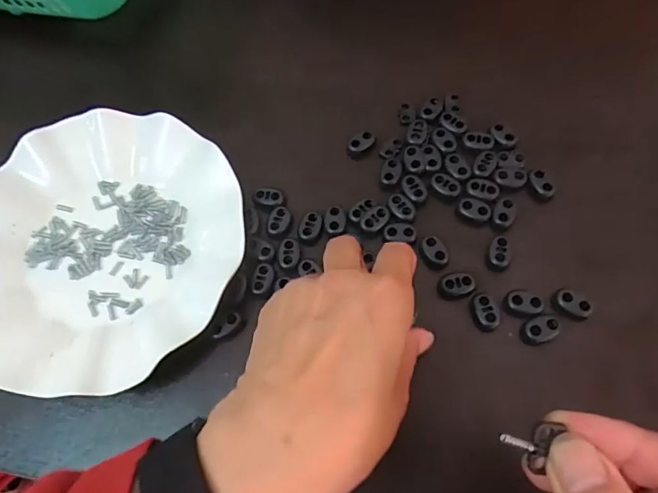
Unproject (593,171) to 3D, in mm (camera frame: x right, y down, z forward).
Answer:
(172, -49, 301)

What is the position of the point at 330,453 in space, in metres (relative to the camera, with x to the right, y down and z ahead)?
(0.001, 0.074, 0.168)

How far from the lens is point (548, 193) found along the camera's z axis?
0.978ft

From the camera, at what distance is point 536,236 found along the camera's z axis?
29.5 centimetres

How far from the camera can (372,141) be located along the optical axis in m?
0.324

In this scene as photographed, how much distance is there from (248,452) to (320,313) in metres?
0.057

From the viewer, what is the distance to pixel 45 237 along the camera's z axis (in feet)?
1.039

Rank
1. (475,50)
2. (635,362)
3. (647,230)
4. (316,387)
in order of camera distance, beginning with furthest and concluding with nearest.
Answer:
(475,50)
(647,230)
(635,362)
(316,387)

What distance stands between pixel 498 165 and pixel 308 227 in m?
0.132

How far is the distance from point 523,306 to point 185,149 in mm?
235

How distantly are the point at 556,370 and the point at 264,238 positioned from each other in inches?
7.49

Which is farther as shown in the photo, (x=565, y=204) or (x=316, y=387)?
(x=565, y=204)

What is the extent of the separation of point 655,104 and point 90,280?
0.388m

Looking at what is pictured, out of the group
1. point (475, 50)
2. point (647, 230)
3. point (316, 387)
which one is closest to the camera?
point (316, 387)

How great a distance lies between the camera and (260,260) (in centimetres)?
29.7

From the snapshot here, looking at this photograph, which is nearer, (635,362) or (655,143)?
(635,362)

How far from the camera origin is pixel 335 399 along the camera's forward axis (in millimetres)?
174

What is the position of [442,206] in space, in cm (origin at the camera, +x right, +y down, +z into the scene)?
(7.6, -2.7, 31.2)

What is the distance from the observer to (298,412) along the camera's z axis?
0.170m

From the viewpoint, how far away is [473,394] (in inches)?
10.52

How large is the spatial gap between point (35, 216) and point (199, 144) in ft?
0.397

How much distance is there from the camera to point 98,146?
12.93 inches

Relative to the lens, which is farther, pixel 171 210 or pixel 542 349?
pixel 171 210
